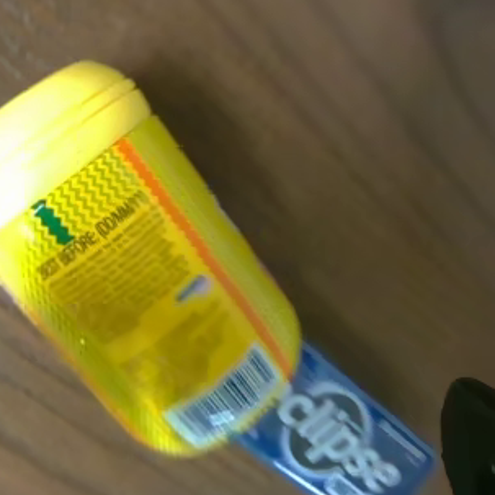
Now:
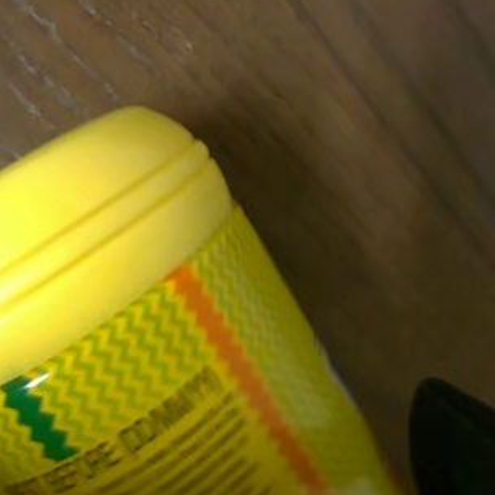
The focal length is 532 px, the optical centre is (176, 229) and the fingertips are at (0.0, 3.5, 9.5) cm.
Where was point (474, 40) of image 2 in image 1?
[321, 7]
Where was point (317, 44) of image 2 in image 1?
[211, 18]
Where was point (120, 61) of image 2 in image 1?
[75, 37]
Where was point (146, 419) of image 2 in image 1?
[109, 217]
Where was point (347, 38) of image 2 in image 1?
[231, 12]
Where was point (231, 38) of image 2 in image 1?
[150, 17]
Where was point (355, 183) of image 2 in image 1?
[244, 113]
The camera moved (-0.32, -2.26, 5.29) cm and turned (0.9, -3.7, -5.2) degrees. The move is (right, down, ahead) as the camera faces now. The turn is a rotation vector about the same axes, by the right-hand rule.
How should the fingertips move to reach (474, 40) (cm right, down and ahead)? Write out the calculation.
Same point in image 1: (321, 7)
Lens distortion: small
With the camera's turn undone = (321, 7) rotated by (-0.9, 3.7, 5.2) degrees = (377, 28)
Shift in x = 377 − 474 = -97 px
Pixels from centre = 377 − 176 = 201 px
Depth = (focal length × move right − pixels from centre × move ahead) ÷ shift = (532 × (-0.32) − 201 × 5.29) ÷ (-97) = (-170.24 − 1063.29) ÷ (-97) = -1233.53 ÷ (-97) = 12.7 cm
Right of the camera = (x − centre x) × depth ÷ focal length = (474 − 176) × 12.7 ÷ 532 = 7.1 cm
Down from the camera = (y − centre y) × depth ÷ focal length = (40 − 229) × 12.7 ÷ 532 = -4.5 cm
From the fingertips = (right, down, depth) − fingertips = (7.1, -4.5, 12.7) − (0.0, 3.5, 9.5) = (7.1, -8.0, 3.2) cm
If I closed now, would that point be between the fingertips? no
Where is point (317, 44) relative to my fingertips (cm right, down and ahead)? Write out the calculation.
Same point in image 1: (211, 18)
Lens distortion: small
With the camera's turn undone = (211, 18) rotated by (-0.9, 3.7, 5.2) degrees = (264, 32)
Shift in x = 264 − 317 = -53 px
Pixels from centre = 264 − 176 = 88 px
Depth = (focal length × move right − pixels from centre × move ahead) ÷ shift = (532 × (-0.32) − 88 × 5.29) ÷ (-53) = (-170.24 − 465.52) ÷ (-53) = -635.76 ÷ (-53) = 12.0 cm
Right of the camera = (x − centre x) × depth ÷ focal length = (317 − 176) × 12.0 ÷ 532 = 3.2 cm
Down from the camera = (y − centre y) × depth ÷ focal length = (44 − 229) × 12.0 ÷ 532 = -4.2 cm
From the fingertips = (right, down, depth) − fingertips = (3.2, -4.2, 12.0) − (0.0, 3.5, 9.5) = (3.2, -7.7, 2.5) cm
If I closed now, would that point be between the fingertips? no
